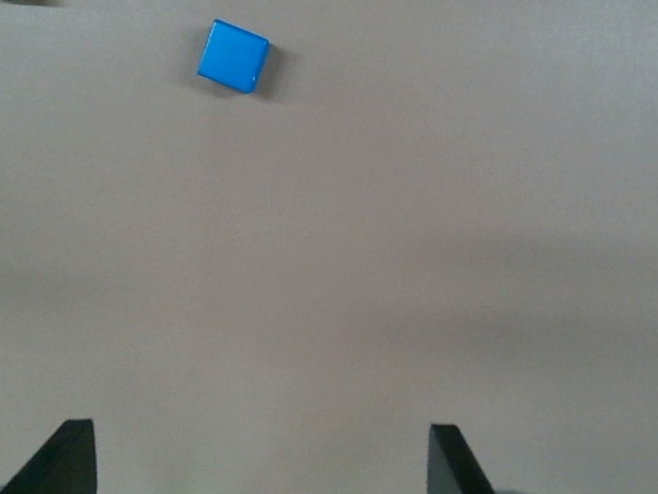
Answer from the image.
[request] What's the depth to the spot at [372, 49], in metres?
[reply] 0.532
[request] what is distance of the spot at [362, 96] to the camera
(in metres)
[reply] 0.544
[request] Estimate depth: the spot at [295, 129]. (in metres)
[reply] 0.551
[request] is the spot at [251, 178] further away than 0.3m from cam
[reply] yes
